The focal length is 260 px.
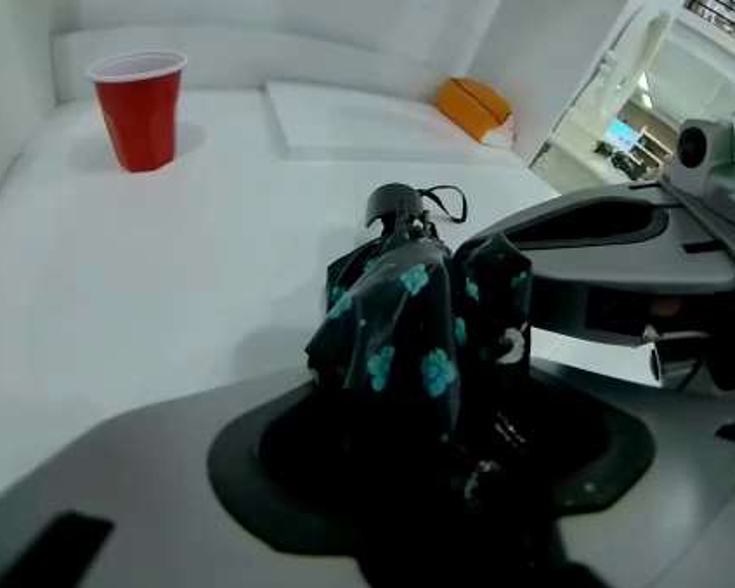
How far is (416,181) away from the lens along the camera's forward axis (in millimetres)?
259

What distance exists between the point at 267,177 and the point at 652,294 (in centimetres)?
25.3

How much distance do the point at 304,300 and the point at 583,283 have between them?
141 millimetres

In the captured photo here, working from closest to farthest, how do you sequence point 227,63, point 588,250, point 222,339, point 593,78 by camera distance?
1. point 588,250
2. point 222,339
3. point 227,63
4. point 593,78

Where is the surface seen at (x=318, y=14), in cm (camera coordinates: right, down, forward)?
(-10.1, -38.7, 25.1)

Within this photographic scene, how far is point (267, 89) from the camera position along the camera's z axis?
290mm

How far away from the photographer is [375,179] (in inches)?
9.59

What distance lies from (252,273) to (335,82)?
1.220 feet

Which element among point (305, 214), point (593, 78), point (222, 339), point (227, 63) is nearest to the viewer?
point (222, 339)

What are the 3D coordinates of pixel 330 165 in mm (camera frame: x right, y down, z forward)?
(-41, -123, 239)

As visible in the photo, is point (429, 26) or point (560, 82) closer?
point (560, 82)

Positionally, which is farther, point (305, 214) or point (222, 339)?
point (305, 214)

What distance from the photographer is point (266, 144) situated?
0.23 meters

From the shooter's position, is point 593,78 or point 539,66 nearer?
point 539,66

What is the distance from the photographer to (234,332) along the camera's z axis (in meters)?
0.14

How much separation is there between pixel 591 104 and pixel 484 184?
39.29 inches

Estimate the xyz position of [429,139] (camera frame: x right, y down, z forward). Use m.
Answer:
(0.079, -0.215, 0.314)

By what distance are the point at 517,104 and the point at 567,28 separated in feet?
0.58

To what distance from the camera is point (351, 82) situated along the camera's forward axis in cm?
35.2

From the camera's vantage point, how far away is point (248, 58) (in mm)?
262

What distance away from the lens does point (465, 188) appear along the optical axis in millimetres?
280

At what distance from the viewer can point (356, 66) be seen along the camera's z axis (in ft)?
1.09

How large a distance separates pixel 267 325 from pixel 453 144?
34.8 centimetres
